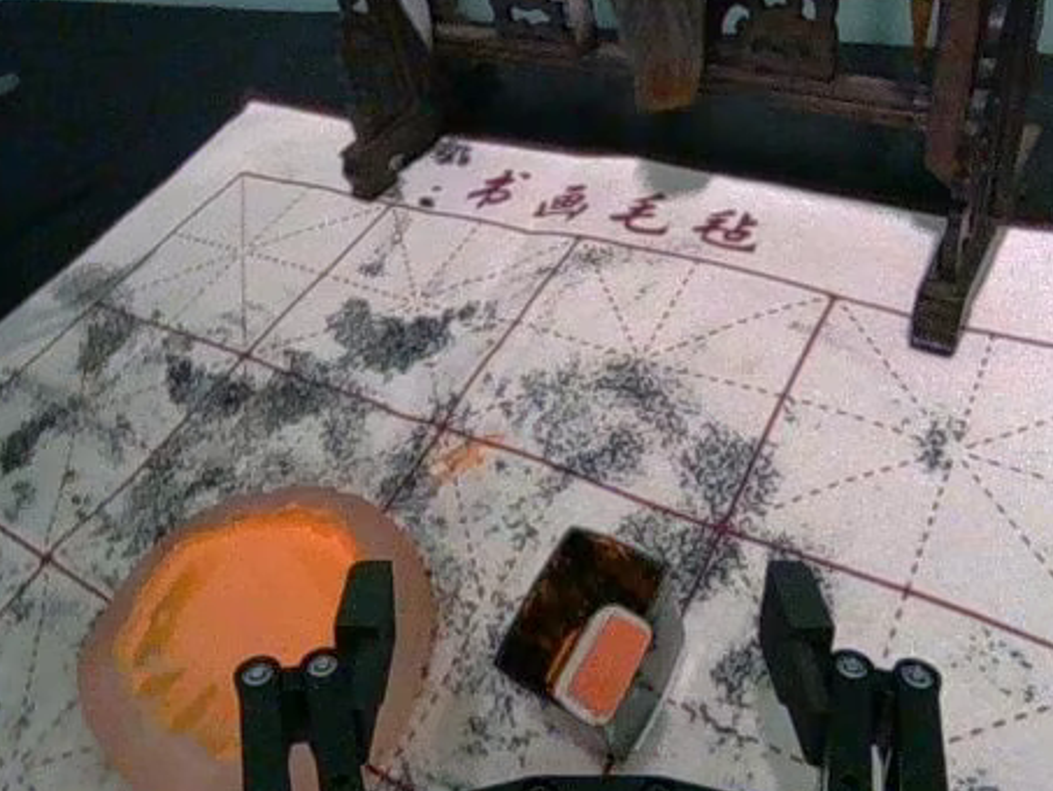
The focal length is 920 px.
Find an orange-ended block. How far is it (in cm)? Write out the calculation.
Pixel: (605, 661)
Edge pixels: (575, 715), (629, 612)
Apparent size = √((629 - 575)² + (715 - 612)²) = 116 px
Physical size ≈ 2.0 cm
Depth = focal length · physical size / apparent size = 920 · 2.0 / 116 = 15.9 cm
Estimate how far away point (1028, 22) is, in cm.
24.6
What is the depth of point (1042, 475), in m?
0.246
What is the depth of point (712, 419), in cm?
28.3
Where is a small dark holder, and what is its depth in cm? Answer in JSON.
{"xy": [579, 592], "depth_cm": 20.4}
